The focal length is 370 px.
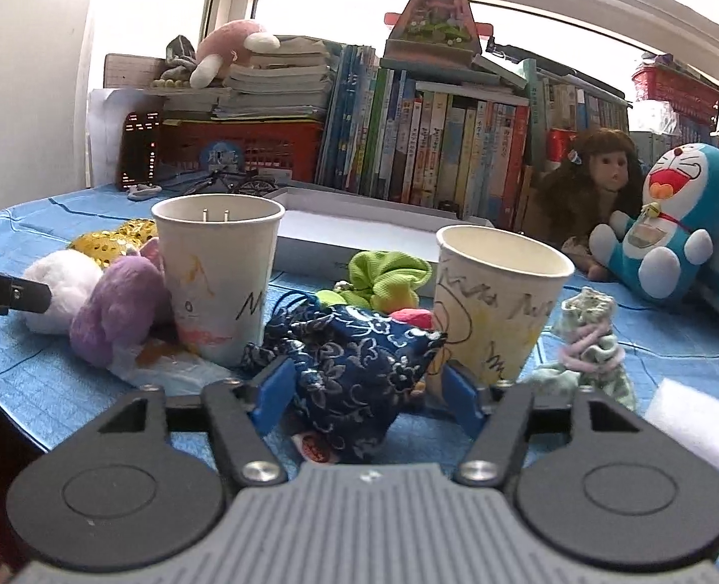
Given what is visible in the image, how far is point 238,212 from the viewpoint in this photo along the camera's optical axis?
224 mm

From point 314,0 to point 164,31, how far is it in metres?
0.382

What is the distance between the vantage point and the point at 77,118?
1.540 feet

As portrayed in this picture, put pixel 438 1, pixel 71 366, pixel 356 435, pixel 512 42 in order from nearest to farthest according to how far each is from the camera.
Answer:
1. pixel 356 435
2. pixel 71 366
3. pixel 438 1
4. pixel 512 42

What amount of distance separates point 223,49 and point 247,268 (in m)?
0.624

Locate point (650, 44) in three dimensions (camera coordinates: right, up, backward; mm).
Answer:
(677, 567, -518)

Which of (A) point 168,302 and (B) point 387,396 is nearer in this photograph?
(B) point 387,396

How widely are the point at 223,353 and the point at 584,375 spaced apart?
0.208m

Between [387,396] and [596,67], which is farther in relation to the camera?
[596,67]

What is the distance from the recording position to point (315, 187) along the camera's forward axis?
63.0cm

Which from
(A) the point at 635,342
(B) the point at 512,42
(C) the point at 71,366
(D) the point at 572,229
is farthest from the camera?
(B) the point at 512,42

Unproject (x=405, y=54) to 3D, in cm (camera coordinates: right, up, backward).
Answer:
(8.2, 43.0, -57.9)

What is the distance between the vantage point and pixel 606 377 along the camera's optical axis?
6.89 inches

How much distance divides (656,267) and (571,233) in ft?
0.650

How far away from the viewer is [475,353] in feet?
0.584

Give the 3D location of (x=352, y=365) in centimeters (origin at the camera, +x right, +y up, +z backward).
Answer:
(-0.3, -3.2, -16.4)

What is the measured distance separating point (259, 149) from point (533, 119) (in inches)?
19.80

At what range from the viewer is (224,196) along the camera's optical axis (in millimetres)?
225

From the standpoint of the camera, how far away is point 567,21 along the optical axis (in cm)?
58.1

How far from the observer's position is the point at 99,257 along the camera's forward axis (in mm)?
244

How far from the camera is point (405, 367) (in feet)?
0.548

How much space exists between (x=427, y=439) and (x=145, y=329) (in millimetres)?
165
